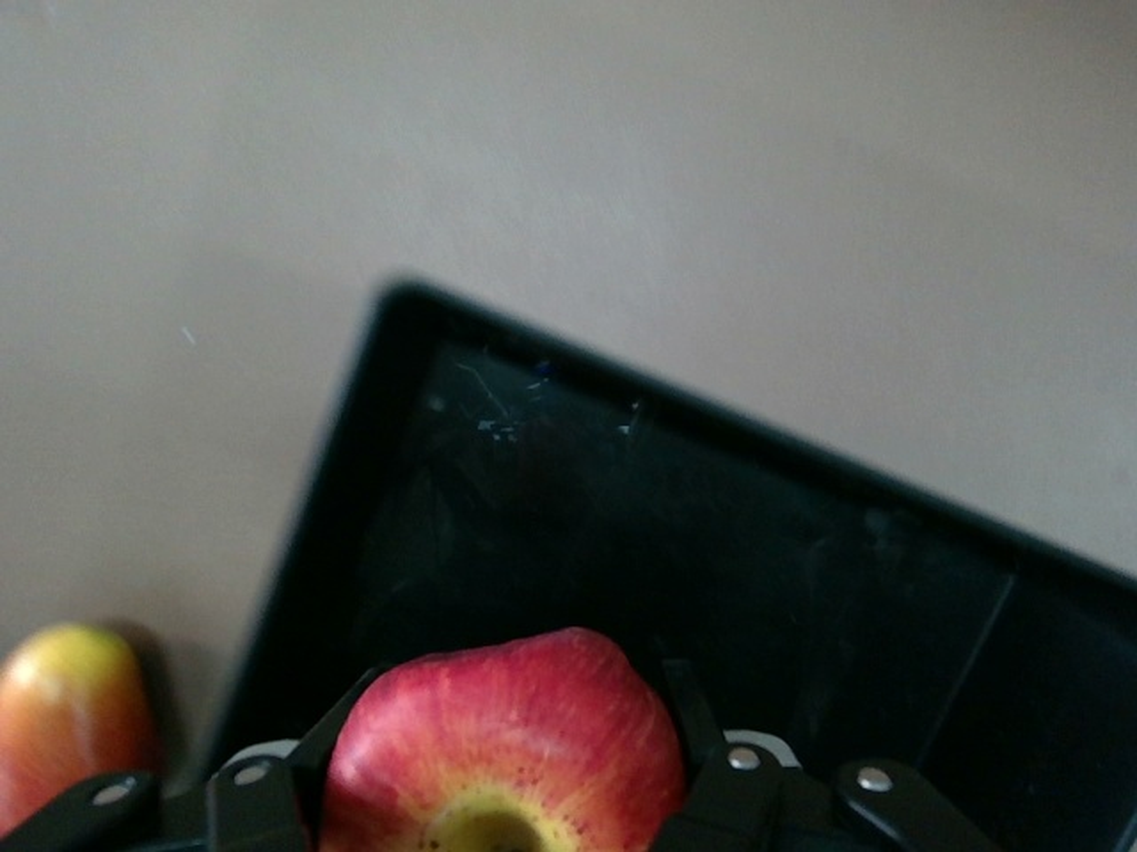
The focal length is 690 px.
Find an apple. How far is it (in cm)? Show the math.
Pixel: (530, 744)
Endpoints: (338, 740), (677, 740)
Size in the image = 677 - 338 = 339 px
Physical size ≈ 6.1 cm
Distance from the camera = focal length * physical size / size in the image = 690 * 6.1 / 339 = 12.4 cm
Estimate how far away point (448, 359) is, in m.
0.32
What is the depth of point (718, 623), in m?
0.34
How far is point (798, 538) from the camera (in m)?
0.33
